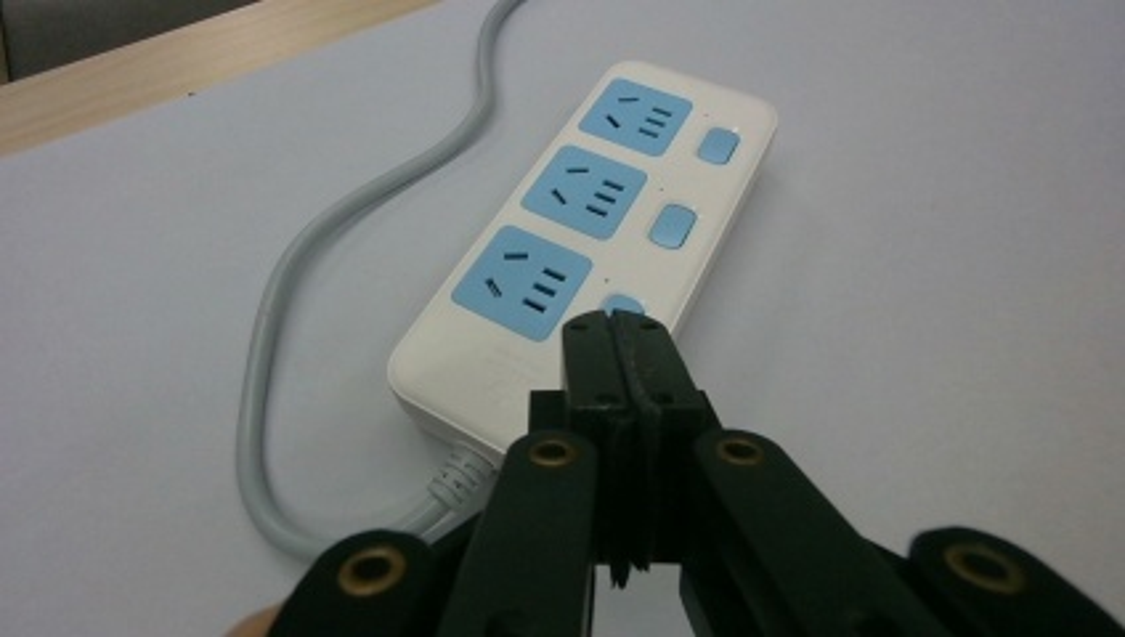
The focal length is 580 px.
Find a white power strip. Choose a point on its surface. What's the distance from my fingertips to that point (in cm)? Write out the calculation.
Where the fingertips would meet: pixel (611, 357), depth ≈ 11.4 cm
White power strip: pixel (603, 234), depth ≈ 18.8 cm
Ahead = object depth − fingertip depth = 18.8 − 11.4 = 7.4 cm
Right of the fingertips ≈ 0.4 cm
Down from the fingertips ≈ -3.5 cm
Straight-line distance = √(ahead² + right² + down²) = √(7.4² + 0.4² + (-3.5)²) = 8.2 cm
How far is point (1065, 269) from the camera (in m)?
0.215
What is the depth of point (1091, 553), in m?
0.165
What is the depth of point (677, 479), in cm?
7.9
